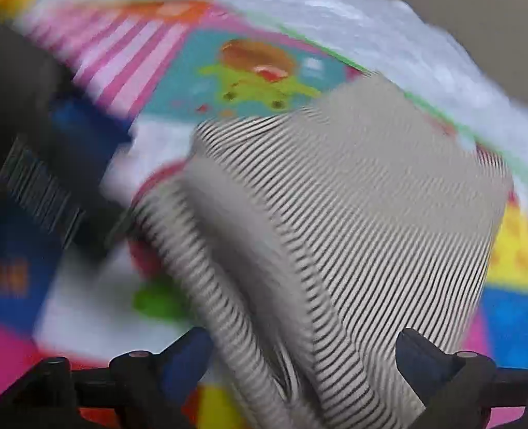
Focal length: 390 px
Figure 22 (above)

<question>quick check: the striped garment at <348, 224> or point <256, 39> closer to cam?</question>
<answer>The striped garment at <348, 224>.</answer>
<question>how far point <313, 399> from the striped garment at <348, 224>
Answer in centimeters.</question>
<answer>~9.8 centimetres.</answer>
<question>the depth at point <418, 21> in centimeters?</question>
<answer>~69.7 centimetres.</answer>
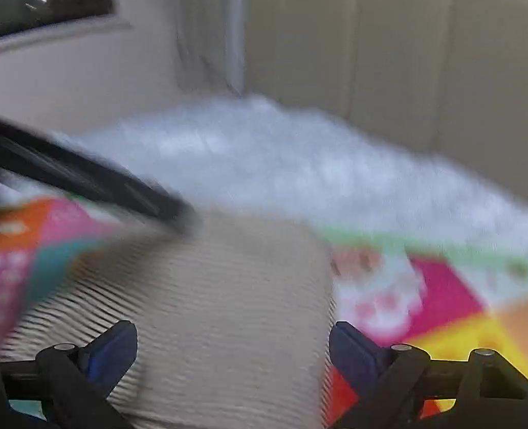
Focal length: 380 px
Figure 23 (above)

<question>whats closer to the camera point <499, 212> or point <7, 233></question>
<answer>Point <7, 233>.</answer>
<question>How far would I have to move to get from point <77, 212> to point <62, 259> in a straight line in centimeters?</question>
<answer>~8.3 centimetres.</answer>
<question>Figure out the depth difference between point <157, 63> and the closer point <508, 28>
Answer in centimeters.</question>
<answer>~110.1 centimetres.</answer>
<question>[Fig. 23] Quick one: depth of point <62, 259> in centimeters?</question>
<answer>~31.9 centimetres.</answer>
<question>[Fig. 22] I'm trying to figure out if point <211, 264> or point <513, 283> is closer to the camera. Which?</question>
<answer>Point <211, 264>.</answer>
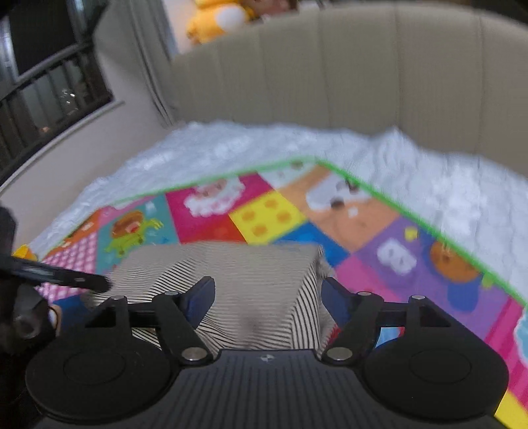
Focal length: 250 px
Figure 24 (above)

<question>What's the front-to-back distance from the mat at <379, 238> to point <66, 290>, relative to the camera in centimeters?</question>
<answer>~5.0 centimetres.</answer>
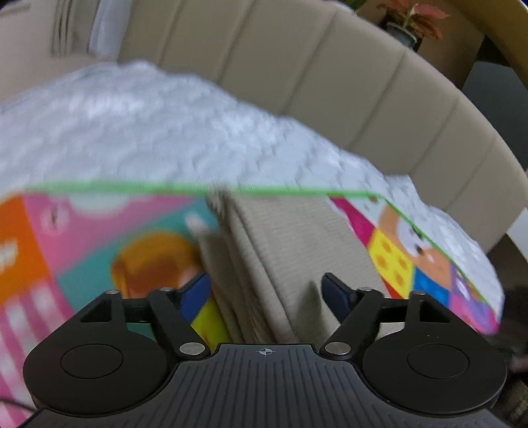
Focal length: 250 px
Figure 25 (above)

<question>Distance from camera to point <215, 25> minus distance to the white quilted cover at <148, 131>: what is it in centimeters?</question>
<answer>~12.7 centimetres.</answer>
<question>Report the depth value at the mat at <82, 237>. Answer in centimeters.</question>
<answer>~17.0 centimetres.</answer>
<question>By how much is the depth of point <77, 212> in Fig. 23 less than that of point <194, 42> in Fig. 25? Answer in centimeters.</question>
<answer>9.3 centimetres.</answer>
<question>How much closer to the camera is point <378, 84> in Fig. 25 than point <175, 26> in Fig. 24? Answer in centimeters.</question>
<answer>29.5 centimetres.</answer>
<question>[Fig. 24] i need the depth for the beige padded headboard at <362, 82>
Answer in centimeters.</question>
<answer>~44.2 centimetres.</answer>
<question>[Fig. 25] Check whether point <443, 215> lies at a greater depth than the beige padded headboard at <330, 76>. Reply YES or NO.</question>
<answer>YES.</answer>
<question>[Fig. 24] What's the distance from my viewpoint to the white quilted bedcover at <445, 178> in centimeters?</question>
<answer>~34.7 centimetres.</answer>
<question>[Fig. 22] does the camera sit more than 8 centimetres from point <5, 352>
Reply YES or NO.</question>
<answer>YES.</answer>
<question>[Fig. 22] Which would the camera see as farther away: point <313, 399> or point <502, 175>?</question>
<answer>Point <502, 175>.</answer>
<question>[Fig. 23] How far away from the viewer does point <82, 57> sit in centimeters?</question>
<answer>~131.6 centimetres.</answer>
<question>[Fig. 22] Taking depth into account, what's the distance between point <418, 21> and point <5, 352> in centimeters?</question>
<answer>~84.9 centimetres.</answer>
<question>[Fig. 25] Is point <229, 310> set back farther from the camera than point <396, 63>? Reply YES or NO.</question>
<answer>NO.</answer>
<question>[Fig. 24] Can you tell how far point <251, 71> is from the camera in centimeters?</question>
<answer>~61.1 centimetres.</answer>
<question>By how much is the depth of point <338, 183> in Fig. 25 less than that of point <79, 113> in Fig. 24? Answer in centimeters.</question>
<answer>74.4 centimetres.</answer>
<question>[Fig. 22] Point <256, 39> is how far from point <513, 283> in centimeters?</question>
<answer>~37.1 centimetres.</answer>
